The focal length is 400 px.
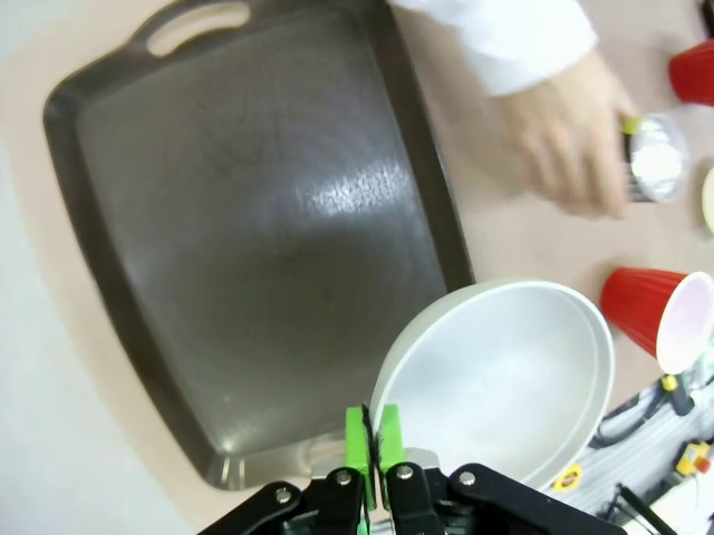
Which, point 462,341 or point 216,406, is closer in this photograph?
point 462,341

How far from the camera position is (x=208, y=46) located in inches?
9.93

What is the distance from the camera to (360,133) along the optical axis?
300 millimetres

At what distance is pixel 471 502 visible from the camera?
8.2 cm

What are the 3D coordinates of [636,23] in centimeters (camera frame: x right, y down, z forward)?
(36.6, -32.1, 34.5)

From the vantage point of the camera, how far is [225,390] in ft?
1.09

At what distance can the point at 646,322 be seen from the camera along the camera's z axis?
0.32 meters

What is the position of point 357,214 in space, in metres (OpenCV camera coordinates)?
(0.007, -0.049, 0.317)

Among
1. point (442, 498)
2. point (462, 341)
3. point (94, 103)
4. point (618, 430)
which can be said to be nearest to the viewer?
point (442, 498)

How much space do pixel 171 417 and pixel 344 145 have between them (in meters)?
0.27

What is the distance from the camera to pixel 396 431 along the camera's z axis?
0.12 m

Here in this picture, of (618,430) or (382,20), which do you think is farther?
(618,430)

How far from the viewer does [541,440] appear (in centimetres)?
15.7

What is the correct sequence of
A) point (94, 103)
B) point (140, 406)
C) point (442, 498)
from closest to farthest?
point (442, 498), point (94, 103), point (140, 406)

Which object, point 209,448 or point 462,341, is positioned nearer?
point 462,341

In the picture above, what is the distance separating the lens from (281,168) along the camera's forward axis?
29.3 centimetres

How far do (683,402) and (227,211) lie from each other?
3.650 ft

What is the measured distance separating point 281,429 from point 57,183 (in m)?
0.29

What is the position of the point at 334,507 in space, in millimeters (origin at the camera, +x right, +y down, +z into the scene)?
(-3, 56, 87)

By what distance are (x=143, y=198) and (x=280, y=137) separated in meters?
0.11

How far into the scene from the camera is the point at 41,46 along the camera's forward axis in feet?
0.71

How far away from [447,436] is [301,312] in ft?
0.63

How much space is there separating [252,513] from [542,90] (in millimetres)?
254
